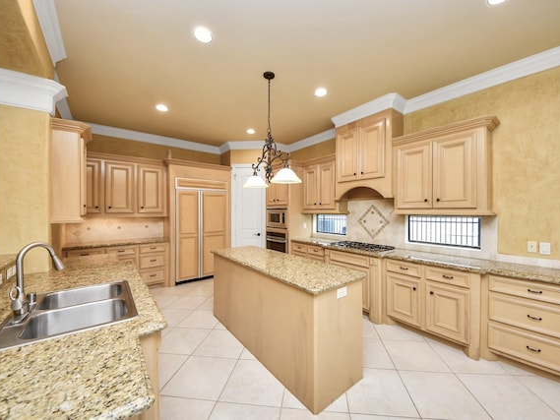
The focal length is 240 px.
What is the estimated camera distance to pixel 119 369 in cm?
82

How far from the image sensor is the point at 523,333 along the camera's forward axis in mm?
1912

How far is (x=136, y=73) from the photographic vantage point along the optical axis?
8.48 feet

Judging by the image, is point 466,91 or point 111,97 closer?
point 466,91

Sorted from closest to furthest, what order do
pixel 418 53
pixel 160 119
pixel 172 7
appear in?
pixel 172 7, pixel 418 53, pixel 160 119

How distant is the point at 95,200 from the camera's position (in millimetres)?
3941

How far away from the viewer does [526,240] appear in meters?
2.21

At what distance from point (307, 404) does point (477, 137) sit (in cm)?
283

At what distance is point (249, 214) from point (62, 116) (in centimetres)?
321

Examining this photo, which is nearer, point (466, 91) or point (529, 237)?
point (529, 237)

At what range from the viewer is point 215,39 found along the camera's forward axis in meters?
2.06

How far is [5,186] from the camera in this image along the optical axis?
195cm

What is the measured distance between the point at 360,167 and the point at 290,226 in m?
1.62

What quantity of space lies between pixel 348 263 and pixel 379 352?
43.3 inches

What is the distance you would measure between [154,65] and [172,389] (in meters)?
2.93

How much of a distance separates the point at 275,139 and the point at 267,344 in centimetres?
379

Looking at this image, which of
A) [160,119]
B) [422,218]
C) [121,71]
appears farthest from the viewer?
[160,119]

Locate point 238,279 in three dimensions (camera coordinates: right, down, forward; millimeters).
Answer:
(-428, 737, 2535)

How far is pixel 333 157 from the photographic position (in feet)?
12.3

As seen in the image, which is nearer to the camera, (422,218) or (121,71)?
(121,71)

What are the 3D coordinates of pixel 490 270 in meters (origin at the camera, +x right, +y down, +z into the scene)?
(1.89, 0.55, 2.04)

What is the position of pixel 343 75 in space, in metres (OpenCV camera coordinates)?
(0.70, -1.45, 2.52)

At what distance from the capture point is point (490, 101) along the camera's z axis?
8.01 feet
